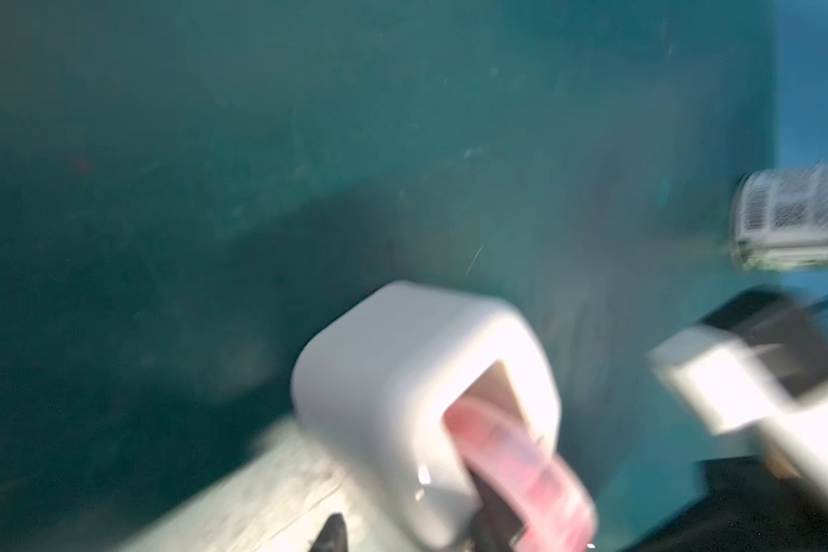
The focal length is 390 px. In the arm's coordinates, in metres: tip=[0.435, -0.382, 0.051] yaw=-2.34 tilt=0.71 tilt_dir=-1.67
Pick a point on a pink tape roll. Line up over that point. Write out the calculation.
Pink tape roll: at (531, 481)
Spot straight below the gripper: (411, 497)
Offset right in the image ≈ 0.025 m
Offset up in the image ≈ 0.003 m
Image right, in the arm's axes = (cos(yaw), sin(yaw)) = (cos(-2.34), sin(-2.34)) = (-0.696, -0.718)
Image up, in the arm's axes = (-sin(yaw), cos(yaw)) = (0.718, -0.696)
Move = offset right × image right + offset up × image up = 0.025 × (-0.696, -0.718) + 0.003 × (0.718, -0.696) = (-0.015, -0.020) m
New position = tip + move = (0.435, -0.382) + (-0.015, -0.020) = (0.420, -0.402) m
Length of the move = √((-0.015)² + (-0.020)²) = 0.025 m
Already lined up (within 0.02 m)? 0.025 ≥ 0.02, so no
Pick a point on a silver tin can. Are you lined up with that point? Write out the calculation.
Silver tin can: at (801, 211)
Spot straight below the gripper: (411, 497)
Offset right in the image ≈ 0.330 m
Offset up in the image ≈ 0.085 m
Image right, in the arm's axes = (cos(yaw), sin(yaw)) = (cos(-2.34), sin(-2.34)) = (-0.696, -0.718)
Image up, in the arm's axes = (-sin(yaw), cos(yaw)) = (0.718, -0.696)
Move = offset right × image right + offset up × image up = 0.330 × (-0.696, -0.718) + 0.085 × (0.718, -0.696) = (-0.169, -0.296) m
New position = tip + move = (0.435, -0.382) + (-0.169, -0.296) = (0.266, -0.678) m
Length of the move = √((-0.169)² + (-0.296)²) = 0.341 m
Lined up (within 0.02 m)? 0.341 ≥ 0.02, so no
